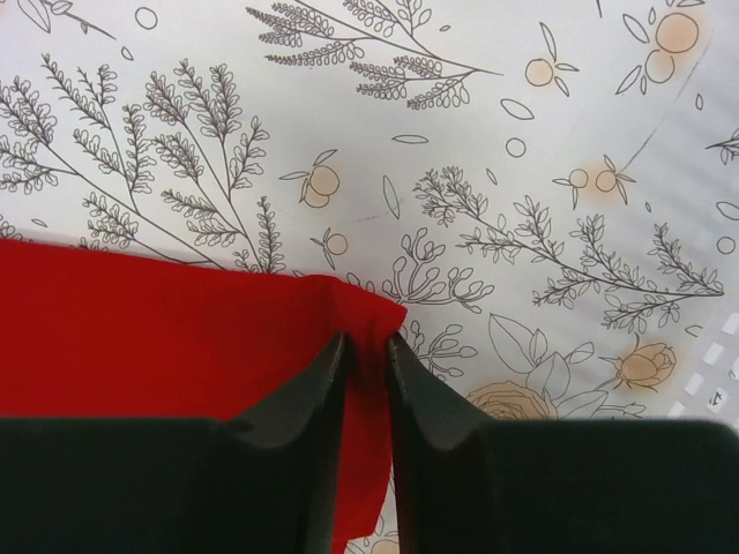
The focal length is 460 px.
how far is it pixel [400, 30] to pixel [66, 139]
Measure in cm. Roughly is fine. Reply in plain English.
From pixel [400, 30] to pixel [66, 139] it is 11 cm.
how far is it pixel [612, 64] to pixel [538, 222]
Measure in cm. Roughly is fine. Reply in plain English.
From pixel [612, 64] to pixel [538, 222] it is 5 cm.
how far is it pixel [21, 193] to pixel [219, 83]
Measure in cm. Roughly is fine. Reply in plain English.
From pixel [21, 193] to pixel [219, 83] it is 7 cm.
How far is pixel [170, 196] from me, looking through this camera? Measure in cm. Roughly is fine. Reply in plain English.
The depth of pixel [170, 196] is 14 cm.
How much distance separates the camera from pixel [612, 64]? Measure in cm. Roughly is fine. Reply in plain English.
In camera coordinates, pixel [612, 64] has a depth of 14 cm.
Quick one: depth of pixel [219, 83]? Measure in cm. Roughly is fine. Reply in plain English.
Seen from the camera, pixel [219, 83] lies at a depth of 14 cm.
